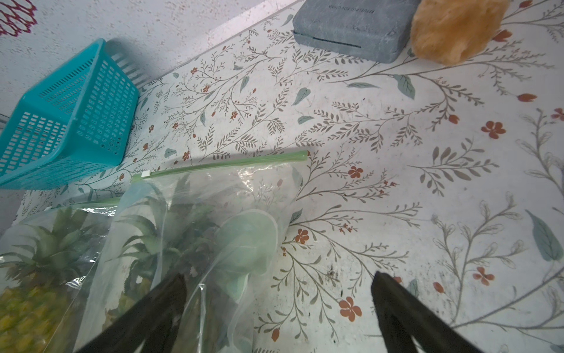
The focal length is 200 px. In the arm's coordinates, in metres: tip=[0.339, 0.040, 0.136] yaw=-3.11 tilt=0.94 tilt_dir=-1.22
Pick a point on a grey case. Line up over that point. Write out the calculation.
Grey case: pixel (363, 28)
Where the gripper would land: (329, 275)
Gap right in the image ≈ 0.071 m
Gap up in the image ≈ 0.259 m
Image right, in the arm's axes = (cos(yaw), sin(yaw)) = (cos(-3.11), sin(-3.11)) = (-1.000, -0.032)
Image up, in the arm's axes = (-sin(yaw), cos(yaw)) = (0.032, -1.000)
Move = gap right · image right + gap up · image up = 0.071 · (-1.000, -0.032) + 0.259 · (0.032, -1.000) = (-0.063, -0.261) m
Goal = tip + move = (0.339, 0.040) + (-0.063, -0.261) = (0.276, -0.221) m
Length of the move = √((-0.063)² + (-0.261)²) = 0.268 m
Lined up already (within 0.02 m)? 0.268 ≥ 0.02, so no
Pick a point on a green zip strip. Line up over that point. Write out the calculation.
Green zip strip: pixel (296, 156)
Where the gripper would land: (329, 275)
Gap right in the image ≈ -0.024 m
Gap up in the image ≈ 0.121 m
Image right, in the arm's axes = (cos(yaw), sin(yaw)) = (cos(-3.11), sin(-3.11)) = (-1.000, -0.032)
Image up, in the arm's axes = (-sin(yaw), cos(yaw)) = (0.032, -1.000)
Move = gap right · image right + gap up · image up = -0.024 · (-1.000, -0.032) + 0.121 · (0.032, -1.000) = (0.028, -0.120) m
Goal = tip + move = (0.339, 0.040) + (0.028, -0.120) = (0.367, -0.080) m
Length of the move = √(0.028² + (-0.120)²) = 0.123 m
Lined up already (within 0.02 m)? 0.123 ≥ 0.02, so no
